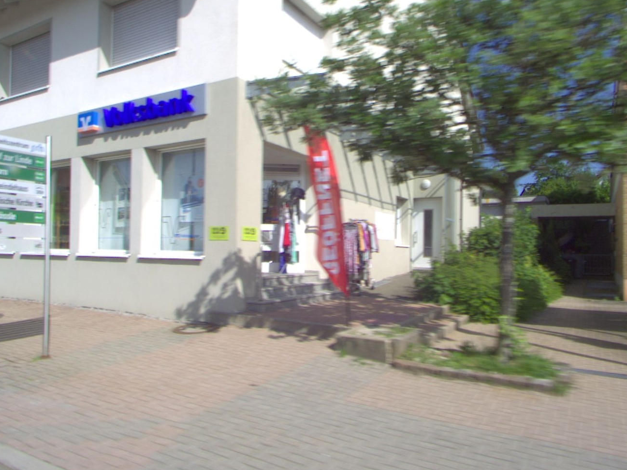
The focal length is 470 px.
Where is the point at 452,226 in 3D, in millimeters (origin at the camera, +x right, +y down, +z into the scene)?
(4216, -242, 14555)

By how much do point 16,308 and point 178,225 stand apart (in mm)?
3811

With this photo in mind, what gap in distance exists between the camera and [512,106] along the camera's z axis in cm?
446

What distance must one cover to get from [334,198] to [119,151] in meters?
5.22

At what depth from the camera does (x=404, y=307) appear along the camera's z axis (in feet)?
29.1

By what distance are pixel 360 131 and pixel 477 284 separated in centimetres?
544

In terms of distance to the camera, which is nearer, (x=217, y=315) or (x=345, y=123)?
(x=345, y=123)

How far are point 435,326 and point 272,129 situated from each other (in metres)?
4.25

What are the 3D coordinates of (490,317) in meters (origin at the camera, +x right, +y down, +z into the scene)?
(3.39, 1.52, 9.15)

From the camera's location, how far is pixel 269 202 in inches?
509

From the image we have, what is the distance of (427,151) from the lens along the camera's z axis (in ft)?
16.3

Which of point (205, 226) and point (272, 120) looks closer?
point (272, 120)

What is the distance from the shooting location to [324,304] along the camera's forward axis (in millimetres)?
8982

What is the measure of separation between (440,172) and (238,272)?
3.71 m

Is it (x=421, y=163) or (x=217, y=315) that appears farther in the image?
(x=217, y=315)

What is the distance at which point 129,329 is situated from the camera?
753 cm

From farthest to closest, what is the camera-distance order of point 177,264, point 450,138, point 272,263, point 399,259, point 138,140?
point 399,259, point 272,263, point 138,140, point 177,264, point 450,138

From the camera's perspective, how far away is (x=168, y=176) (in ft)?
30.6

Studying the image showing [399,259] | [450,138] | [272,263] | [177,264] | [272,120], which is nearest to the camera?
[272,120]

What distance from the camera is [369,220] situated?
479 inches

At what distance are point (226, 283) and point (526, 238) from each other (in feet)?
29.9

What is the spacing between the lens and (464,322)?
862 centimetres

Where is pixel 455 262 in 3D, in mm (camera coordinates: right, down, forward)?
(3080, 565, 10422)
